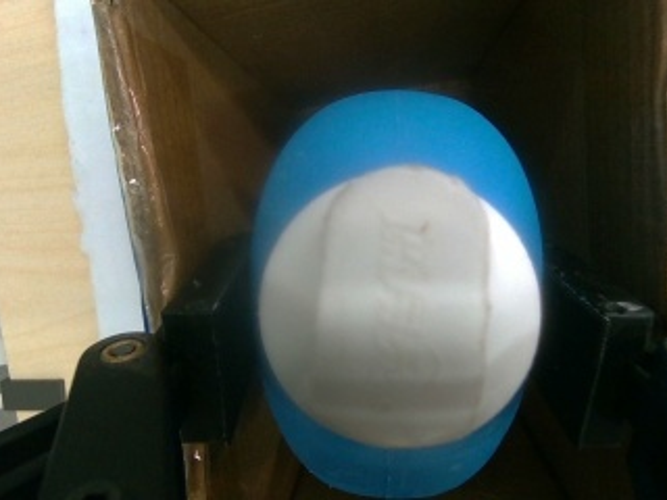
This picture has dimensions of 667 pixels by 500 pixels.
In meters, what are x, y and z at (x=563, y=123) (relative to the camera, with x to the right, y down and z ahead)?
(0.061, -0.033, 0.118)

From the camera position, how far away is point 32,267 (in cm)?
28.7

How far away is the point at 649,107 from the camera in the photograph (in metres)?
0.08

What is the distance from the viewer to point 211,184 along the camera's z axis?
10.0 centimetres

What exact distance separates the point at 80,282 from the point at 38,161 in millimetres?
78

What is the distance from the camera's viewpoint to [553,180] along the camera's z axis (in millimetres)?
130

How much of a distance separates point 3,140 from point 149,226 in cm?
27.4

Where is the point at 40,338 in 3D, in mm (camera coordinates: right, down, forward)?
(-189, 57, 292)

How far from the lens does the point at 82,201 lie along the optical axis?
269mm

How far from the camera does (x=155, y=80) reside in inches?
3.74

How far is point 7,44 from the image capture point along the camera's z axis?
274 millimetres

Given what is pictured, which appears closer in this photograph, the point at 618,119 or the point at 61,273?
the point at 618,119

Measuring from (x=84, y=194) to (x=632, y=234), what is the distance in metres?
0.28

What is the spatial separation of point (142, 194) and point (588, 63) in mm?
100

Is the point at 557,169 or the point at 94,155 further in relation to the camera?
the point at 94,155

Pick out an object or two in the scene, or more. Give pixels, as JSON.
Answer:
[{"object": "blue-and-white ball", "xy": [399, 323]}]

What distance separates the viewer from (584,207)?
95 mm

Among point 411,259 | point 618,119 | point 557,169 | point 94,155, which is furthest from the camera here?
point 94,155
